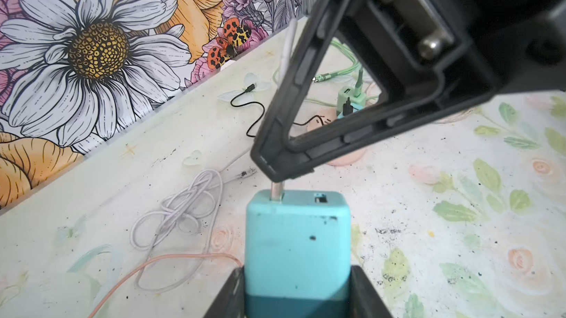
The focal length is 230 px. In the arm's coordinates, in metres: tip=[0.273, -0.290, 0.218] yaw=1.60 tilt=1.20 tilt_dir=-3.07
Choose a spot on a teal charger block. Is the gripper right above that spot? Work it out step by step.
Teal charger block: at (297, 237)
Going straight down, the gripper lands at: (295, 284)
Error right in the image ~ 0.002 m
Error up in the image ~ 0.010 m
Image right, in the arm's axes = (cos(yaw), sin(yaw)) = (cos(1.60), sin(1.60)) = (-0.029, 1.000)
Image up, in the arm's axes = (-sin(yaw), cos(yaw)) = (-1.000, -0.029)
Move = error right * image right + error up * image up = 0.002 * (-0.029, 1.000) + 0.010 * (-1.000, -0.029) = (-0.010, 0.002) m
Target = tip + move = (0.273, -0.290) + (-0.010, 0.002) = (0.263, -0.288) m
Length of the move = sqrt((-0.010)**2 + 0.002**2) = 0.010 m
Lined up (within 0.02 m)? 0.010 < 0.02, so yes
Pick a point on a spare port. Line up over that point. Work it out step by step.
Spare port: at (320, 197)
Going straight down, the gripper lands at: (295, 284)
Error right in the image ~ 0.012 m
Error up in the image ~ 0.026 m
Image right, in the arm's axes = (cos(yaw), sin(yaw)) = (cos(1.60), sin(1.60)) = (-0.029, 1.000)
Image up, in the arm's axes = (-sin(yaw), cos(yaw)) = (-1.000, -0.029)
Move = error right * image right + error up * image up = 0.012 * (-0.029, 1.000) + 0.026 * (-1.000, -0.029) = (-0.026, 0.011) m
Target = tip + move = (0.273, -0.290) + (-0.026, 0.011) = (0.247, -0.279) m
Length of the move = sqrt((-0.026)**2 + 0.011**2) = 0.028 m
Lined up to begin with (within 0.02 m)? 0.028 >= 0.02, so no
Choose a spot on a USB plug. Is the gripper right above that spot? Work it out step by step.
USB plug: at (277, 194)
Going straight down, the gripper lands at: (295, 284)
Error right in the image ~ -0.004 m
Error up in the image ~ 0.024 m
Image right, in the arm's axes = (cos(yaw), sin(yaw)) = (cos(1.60), sin(1.60)) = (-0.029, 1.000)
Image up, in the arm's axes = (-sin(yaw), cos(yaw)) = (-1.000, -0.029)
Move = error right * image right + error up * image up = -0.004 * (-0.029, 1.000) + 0.024 * (-1.000, -0.029) = (-0.024, -0.005) m
Target = tip + move = (0.273, -0.290) + (-0.024, -0.005) = (0.249, -0.295) m
Length of the move = sqrt((-0.024)**2 + (-0.005)**2) = 0.025 m
Lined up (within 0.02 m)? 0.025 >= 0.02, so no
